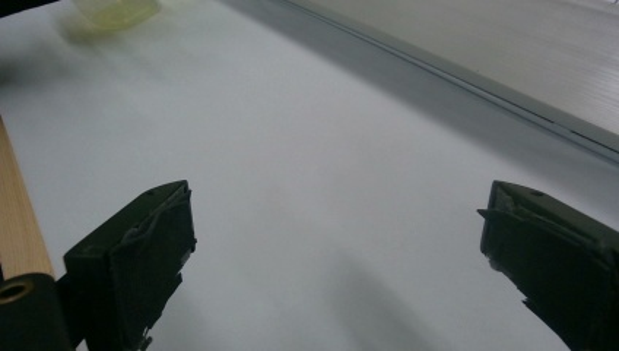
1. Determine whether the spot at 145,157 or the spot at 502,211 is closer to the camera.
spot at 502,211
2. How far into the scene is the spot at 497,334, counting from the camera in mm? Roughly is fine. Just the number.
136
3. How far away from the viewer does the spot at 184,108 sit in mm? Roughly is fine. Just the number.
240
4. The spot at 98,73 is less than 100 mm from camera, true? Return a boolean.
False
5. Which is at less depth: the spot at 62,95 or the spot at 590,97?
spot at 590,97
